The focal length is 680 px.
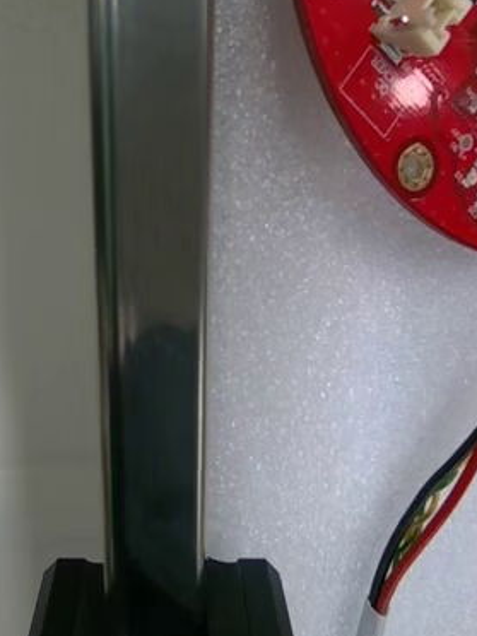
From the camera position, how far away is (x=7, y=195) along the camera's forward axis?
10.8 centimetres

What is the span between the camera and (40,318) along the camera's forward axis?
0.12 meters

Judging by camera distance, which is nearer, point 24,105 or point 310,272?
point 24,105

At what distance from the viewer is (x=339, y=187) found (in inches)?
4.94

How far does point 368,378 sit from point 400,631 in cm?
7.1

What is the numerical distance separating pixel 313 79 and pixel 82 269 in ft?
0.17

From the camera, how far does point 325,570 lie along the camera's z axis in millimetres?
160

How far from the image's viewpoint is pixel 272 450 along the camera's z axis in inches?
5.63

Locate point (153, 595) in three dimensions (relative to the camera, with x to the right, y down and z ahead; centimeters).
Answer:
(-1.1, 3.6, 9.0)

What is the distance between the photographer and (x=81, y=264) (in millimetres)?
116

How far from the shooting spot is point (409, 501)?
0.522 feet

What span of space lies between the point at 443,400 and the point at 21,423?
88 mm

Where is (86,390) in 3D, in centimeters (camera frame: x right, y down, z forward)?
(-2.8, 1.3, 12.5)

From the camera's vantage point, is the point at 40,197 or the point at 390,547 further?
the point at 390,547

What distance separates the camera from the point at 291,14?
11.2 cm

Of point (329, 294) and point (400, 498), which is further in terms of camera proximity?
point (400, 498)

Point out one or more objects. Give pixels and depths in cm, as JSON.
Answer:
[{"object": "board", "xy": [455, 29], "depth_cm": 11.7}]

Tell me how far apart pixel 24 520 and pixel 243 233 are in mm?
70
